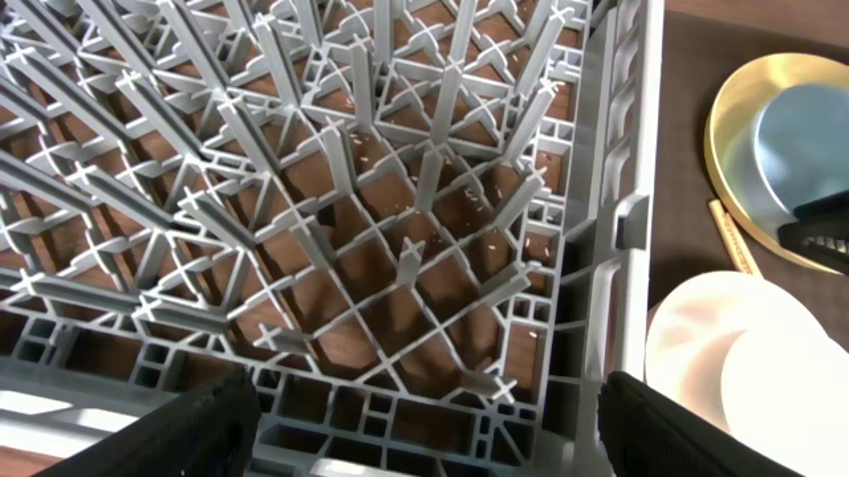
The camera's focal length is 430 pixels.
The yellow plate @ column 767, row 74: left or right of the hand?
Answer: Right
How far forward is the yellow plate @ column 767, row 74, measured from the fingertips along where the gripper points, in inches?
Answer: 12.1 in
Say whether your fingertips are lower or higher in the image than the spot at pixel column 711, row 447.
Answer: Higher
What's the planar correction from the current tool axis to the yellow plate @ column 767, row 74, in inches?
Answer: Right 11.0 in / up 1.5 in
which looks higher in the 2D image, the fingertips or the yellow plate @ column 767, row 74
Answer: The yellow plate @ column 767, row 74
